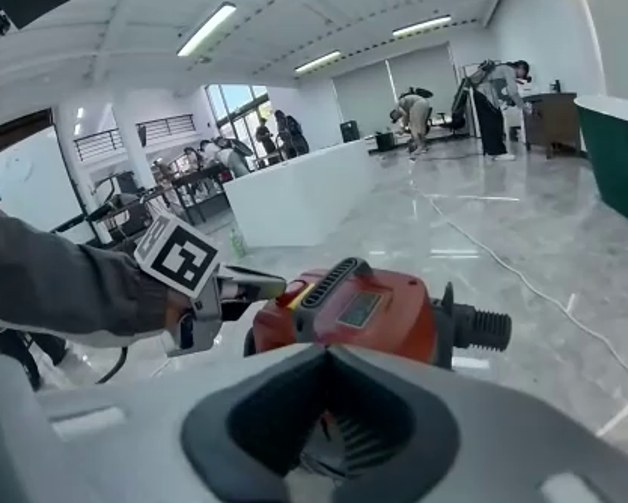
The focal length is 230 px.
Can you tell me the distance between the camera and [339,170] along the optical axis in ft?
5.811

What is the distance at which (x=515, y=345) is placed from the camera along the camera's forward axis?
49.3 centimetres

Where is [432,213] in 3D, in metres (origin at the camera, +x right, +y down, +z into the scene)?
(0.837, -0.262, 1.443)

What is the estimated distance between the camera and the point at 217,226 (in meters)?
3.115

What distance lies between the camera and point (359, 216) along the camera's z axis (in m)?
1.812

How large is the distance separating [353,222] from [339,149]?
639 mm

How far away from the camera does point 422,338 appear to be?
213mm

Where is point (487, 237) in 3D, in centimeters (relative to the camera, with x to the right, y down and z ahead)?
(90.1, -6.0, 98.6)

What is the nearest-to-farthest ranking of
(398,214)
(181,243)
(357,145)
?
(181,243), (398,214), (357,145)

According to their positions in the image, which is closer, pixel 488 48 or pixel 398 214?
pixel 398 214

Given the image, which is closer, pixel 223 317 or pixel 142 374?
pixel 223 317

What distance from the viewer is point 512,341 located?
1.670ft

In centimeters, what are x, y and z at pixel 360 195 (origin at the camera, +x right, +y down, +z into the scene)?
(45.9, -55.5, 213.6)

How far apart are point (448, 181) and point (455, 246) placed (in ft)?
4.295

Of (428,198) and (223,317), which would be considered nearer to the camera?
(223,317)

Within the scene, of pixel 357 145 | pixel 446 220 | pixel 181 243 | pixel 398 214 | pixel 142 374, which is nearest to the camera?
pixel 181 243

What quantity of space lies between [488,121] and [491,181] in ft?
3.614

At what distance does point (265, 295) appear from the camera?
313mm

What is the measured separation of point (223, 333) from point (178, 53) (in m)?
3.739

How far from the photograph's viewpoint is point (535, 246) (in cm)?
77.9

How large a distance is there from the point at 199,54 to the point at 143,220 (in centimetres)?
307.6

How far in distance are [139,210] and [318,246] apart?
137.67 inches

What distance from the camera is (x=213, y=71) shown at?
12.399ft
